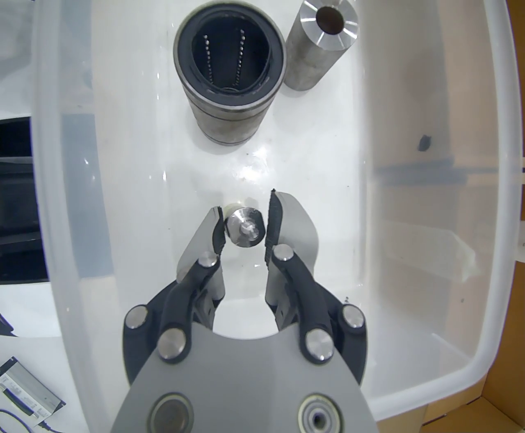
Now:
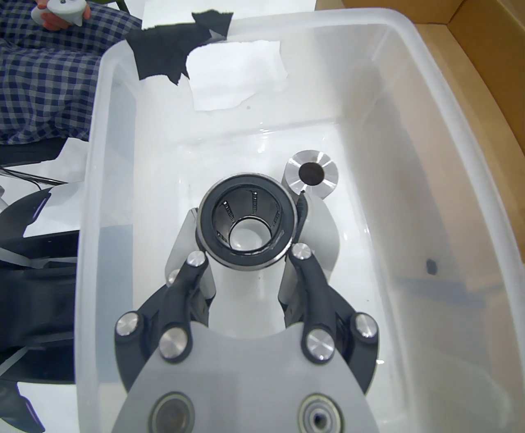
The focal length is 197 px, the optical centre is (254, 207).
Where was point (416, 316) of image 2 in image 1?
[392, 197]
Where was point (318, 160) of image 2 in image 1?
[339, 5]
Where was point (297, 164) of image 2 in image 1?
[314, 7]
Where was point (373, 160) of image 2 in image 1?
[388, 34]
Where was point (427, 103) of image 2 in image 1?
out of view
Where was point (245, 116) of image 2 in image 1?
out of view
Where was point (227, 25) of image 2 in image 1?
out of view
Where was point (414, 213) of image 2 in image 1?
[421, 89]
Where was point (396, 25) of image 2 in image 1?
out of view
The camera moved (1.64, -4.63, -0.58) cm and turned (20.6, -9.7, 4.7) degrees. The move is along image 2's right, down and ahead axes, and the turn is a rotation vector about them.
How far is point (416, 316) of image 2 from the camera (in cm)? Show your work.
Match in image 1: (392, 197)
Lens distortion: too large to triangulate
Estimated depth ≈ 12.9 cm
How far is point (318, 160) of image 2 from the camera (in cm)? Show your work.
Match in image 1: (339, 5)
Lens distortion: too large to triangulate
Estimated depth ≈ 14.0 cm
